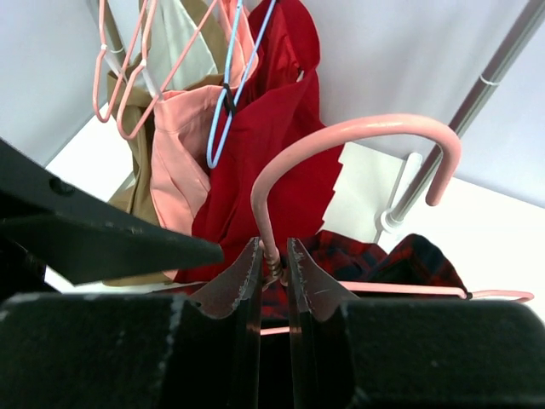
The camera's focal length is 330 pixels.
> How far away does the spot at pixel x=388, y=194 sit from the point where this was shot? Report lengths in m.
It's about 0.705 m away.
> Quick one: how much further out is the spot at pixel x=395, y=187 than the spot at pixel x=35, y=286? Report lengths in m.
Around 0.564 m deeper.
> Report the depth value at the spot at pixel x=487, y=35. Report lengths in m.
Somewhere near 0.498 m.
> Give me the difference in range between the spot at pixel x=439, y=84 and the spot at pixel x=269, y=112, the first being farther. Report lengths in m.
Just about 0.185 m.
> How far does the spot at pixel x=465, y=66 lie from the point of view of this shot? Report lengths in m.
That's 0.546 m.
> Give an estimate of the distance between the spot at pixel x=465, y=66 and the spot at pixel x=439, y=84. Report lengths in m.
roughly 0.050 m
> what is distance between the spot at pixel x=388, y=194 and the spot at pixel x=35, y=286
Report lengths in m.
I'd say 0.664 m.
